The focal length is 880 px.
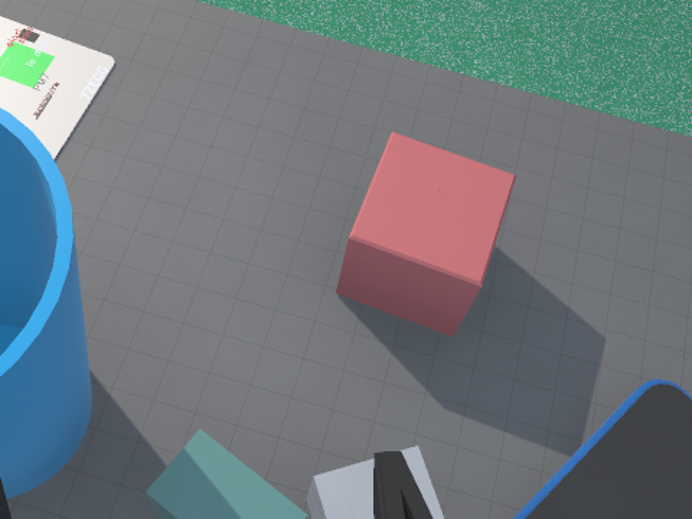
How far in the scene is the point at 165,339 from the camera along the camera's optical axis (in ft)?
0.884

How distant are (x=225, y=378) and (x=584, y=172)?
0.147m

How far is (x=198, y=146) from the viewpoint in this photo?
0.302 metres

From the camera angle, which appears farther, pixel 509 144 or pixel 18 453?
pixel 509 144

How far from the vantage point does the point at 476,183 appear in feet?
0.852

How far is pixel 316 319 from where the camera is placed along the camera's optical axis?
0.278 meters

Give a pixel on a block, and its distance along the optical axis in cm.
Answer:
(215, 488), 22.1 cm

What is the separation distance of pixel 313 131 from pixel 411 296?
0.257ft

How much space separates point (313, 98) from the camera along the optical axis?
316 millimetres

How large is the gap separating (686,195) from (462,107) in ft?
0.280

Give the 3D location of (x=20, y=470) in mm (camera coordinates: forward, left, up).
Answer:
(217, 81, -53)

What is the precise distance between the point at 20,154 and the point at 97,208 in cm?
10.6

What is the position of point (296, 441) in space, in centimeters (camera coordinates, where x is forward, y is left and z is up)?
(26.0, 1.5, -5.4)

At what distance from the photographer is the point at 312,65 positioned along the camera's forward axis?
1.059ft

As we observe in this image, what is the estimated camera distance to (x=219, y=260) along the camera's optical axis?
283 mm

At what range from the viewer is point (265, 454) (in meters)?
0.257
